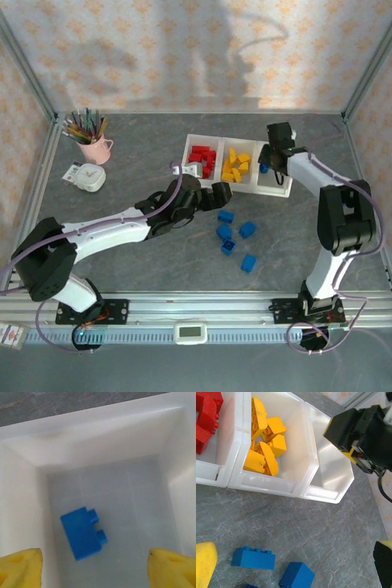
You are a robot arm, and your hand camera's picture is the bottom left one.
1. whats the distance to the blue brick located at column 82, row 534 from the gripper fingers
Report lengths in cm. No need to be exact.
roughly 6 cm
